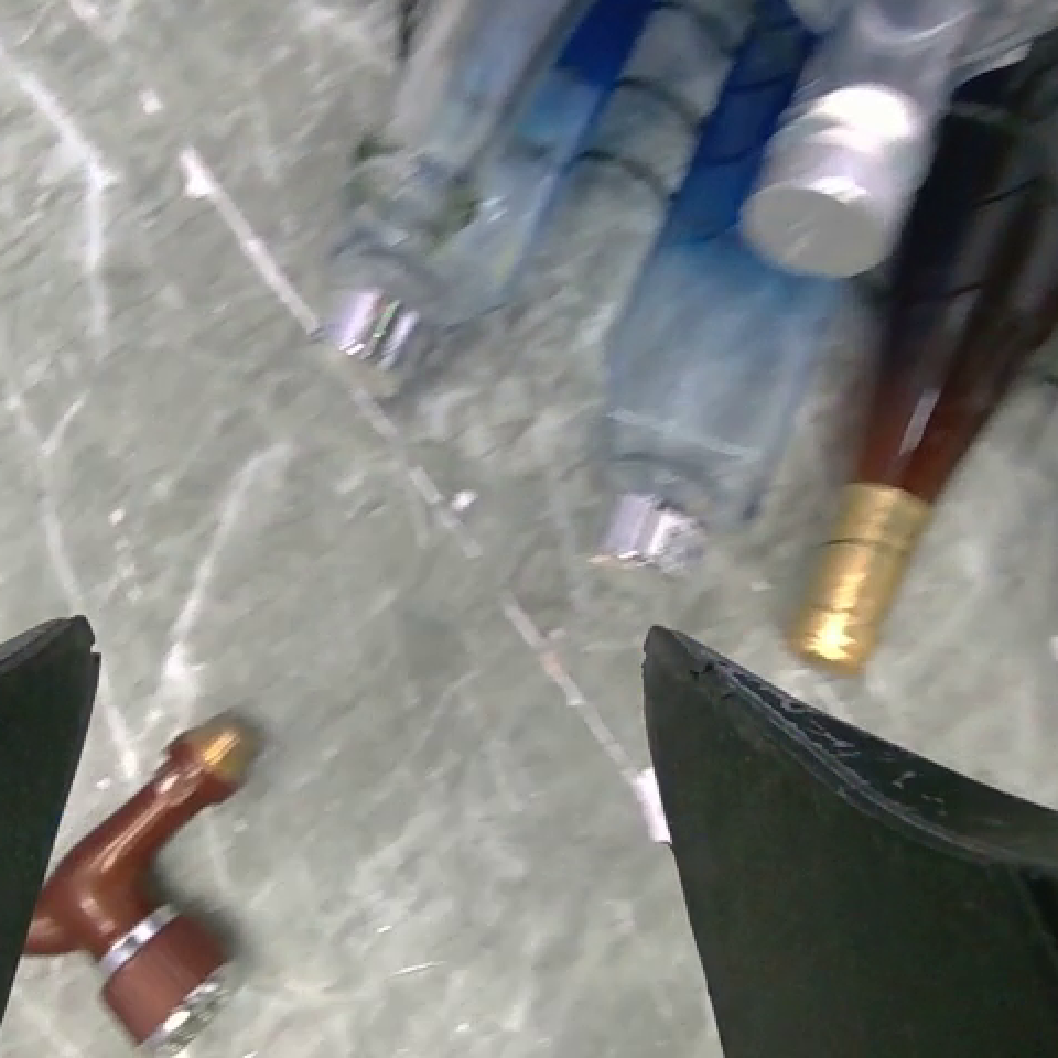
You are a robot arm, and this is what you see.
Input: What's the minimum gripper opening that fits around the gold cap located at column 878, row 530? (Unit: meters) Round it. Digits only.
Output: 0.03
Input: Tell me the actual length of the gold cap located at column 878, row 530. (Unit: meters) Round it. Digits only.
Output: 0.07
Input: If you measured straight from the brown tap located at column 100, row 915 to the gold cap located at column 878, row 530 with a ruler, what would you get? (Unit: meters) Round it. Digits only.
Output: 0.29
